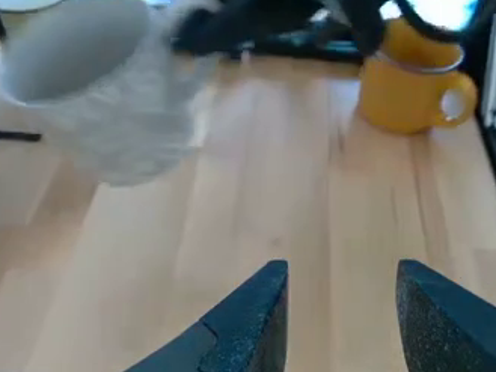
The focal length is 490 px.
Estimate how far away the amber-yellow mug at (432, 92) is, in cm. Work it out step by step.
Physical span: about 13.3 cm
Edge pixels: (367, 62), (473, 112)
Span in the image = sqrt((473 - 367)^2 + (112 - 62)^2) = 117 px
Depth = focal length * physical span / span in the image = 490 * 13.3 / 117 = 55.7 cm
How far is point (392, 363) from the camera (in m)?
0.40
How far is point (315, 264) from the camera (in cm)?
46.0
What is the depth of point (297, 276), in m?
0.45
